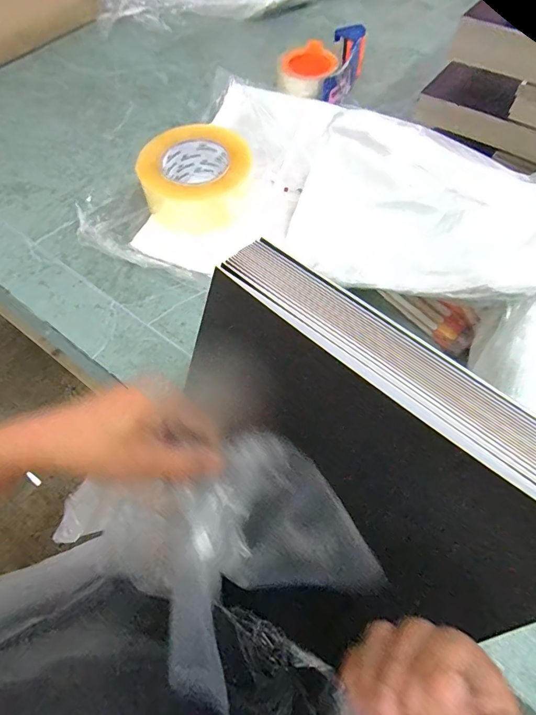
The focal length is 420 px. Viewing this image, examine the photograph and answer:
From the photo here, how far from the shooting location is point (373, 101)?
25.32 inches

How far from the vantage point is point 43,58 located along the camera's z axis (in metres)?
0.709

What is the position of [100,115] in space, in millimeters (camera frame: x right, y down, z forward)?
(-252, -363, 631)

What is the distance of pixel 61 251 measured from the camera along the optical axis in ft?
1.626

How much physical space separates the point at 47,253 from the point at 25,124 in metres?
0.256

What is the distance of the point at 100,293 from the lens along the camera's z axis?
18.58 inches

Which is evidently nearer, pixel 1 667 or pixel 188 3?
pixel 1 667

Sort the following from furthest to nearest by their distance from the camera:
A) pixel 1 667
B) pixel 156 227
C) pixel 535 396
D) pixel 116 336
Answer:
pixel 156 227 → pixel 116 336 → pixel 535 396 → pixel 1 667

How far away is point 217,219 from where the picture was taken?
0.482 m

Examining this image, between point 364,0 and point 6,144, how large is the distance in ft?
2.226

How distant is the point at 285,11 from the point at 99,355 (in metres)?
0.729

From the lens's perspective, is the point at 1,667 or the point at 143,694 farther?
the point at 143,694

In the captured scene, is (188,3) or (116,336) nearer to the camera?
(116,336)

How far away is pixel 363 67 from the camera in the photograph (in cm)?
67.9

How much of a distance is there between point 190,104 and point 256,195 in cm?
26.8

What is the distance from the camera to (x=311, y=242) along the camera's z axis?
0.451 m

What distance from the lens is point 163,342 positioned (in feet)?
1.447

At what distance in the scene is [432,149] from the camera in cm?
39.1

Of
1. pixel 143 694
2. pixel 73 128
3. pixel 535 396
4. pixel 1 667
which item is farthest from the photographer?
pixel 73 128

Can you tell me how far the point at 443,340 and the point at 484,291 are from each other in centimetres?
10.6

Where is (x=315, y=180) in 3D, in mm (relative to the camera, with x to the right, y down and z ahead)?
(50, -186, 442)

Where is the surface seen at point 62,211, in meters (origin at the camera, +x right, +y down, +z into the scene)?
(-0.256, -0.181, 0.523)

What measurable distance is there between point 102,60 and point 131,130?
191mm
